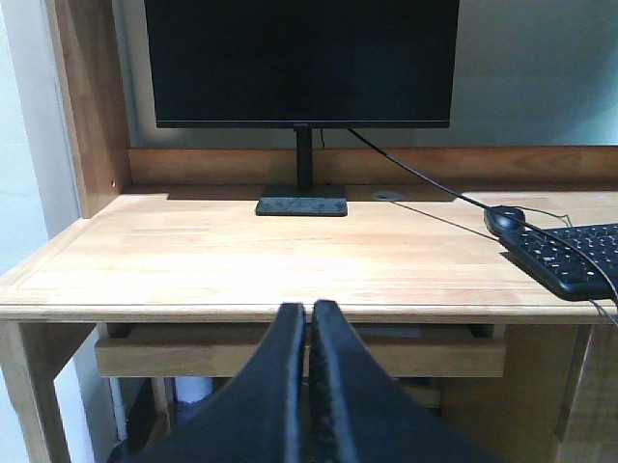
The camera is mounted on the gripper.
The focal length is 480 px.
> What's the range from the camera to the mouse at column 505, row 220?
Around 76.6 cm
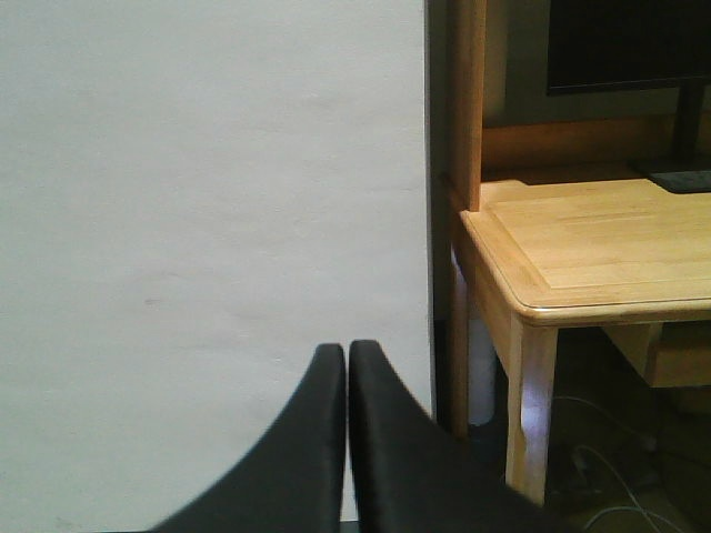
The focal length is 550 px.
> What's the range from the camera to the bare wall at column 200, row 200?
Around 82.7 cm
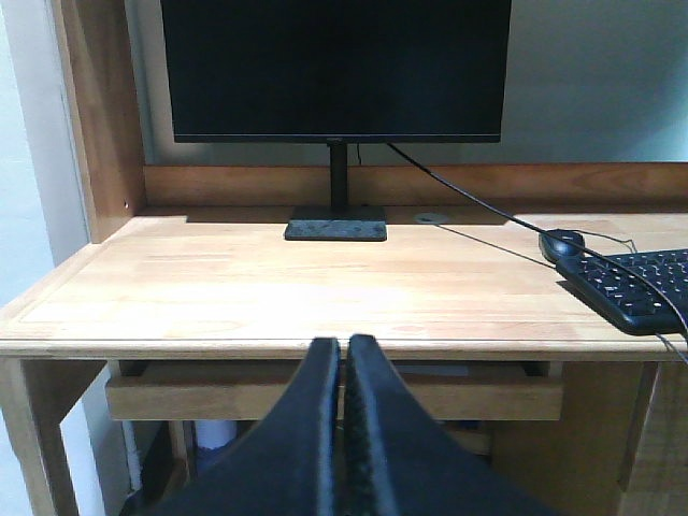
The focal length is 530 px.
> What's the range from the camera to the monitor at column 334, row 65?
Around 82.4 cm
